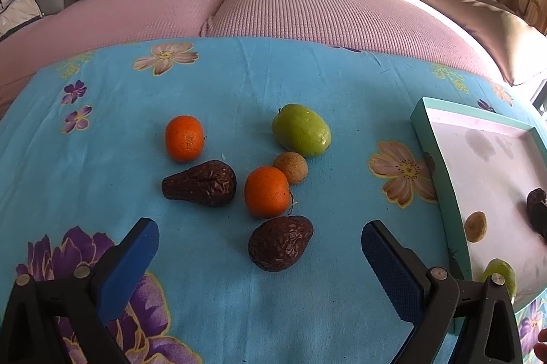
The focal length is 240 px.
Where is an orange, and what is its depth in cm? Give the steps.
Position in the image: (268, 197)
Opposite edges: (244, 197), (289, 187)
Size in the image = √((289 − 244)² + (197 − 187)²) = 46 px
True size ≈ 3.0 cm
Depth = focal length × true size ÷ size in the image = 240 × 3.0 ÷ 46 = 15.7 cm
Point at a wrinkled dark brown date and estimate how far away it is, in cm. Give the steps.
Position in the image: (208, 183)
Opposite edges: (196, 202), (203, 163)
Size in the image = √((203 − 196)² + (202 − 163)²) = 40 px
True size ≈ 2.9 cm
Depth = focal length × true size ÷ size in the image = 240 × 2.9 ÷ 40 = 17.4 cm
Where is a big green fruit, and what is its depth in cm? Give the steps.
Position in the image: (299, 129)
Opposite edges: (277, 115), (327, 147)
Size in the image = √((327 − 277)² + (147 − 115)²) = 59 px
True size ≈ 4.9 cm
Depth = focal length × true size ÷ size in the image = 240 × 4.9 ÷ 59 = 19.9 cm
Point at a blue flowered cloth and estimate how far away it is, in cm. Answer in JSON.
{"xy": [75, 163], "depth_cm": 19.1}
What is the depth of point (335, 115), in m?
0.238
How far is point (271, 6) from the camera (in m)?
0.418
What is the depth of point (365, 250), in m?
0.104
